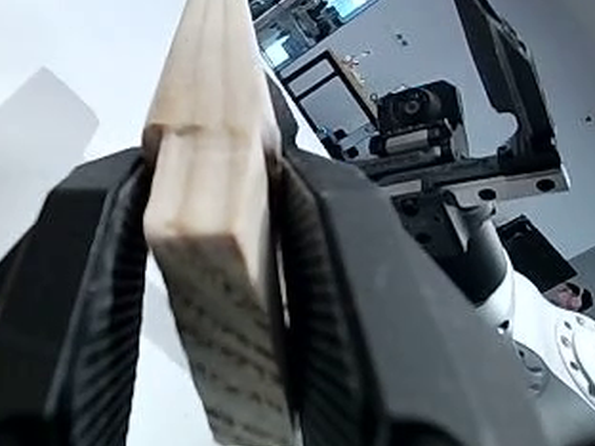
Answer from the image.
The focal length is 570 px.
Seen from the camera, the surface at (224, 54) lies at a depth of 4 in.
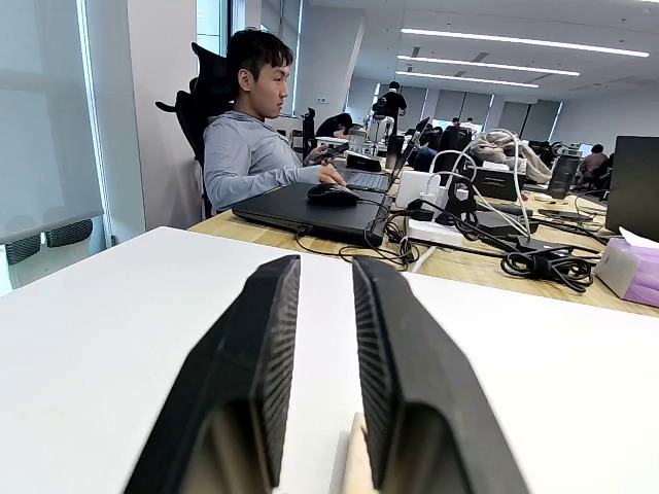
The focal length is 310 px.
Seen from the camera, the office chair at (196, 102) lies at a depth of 39 in.
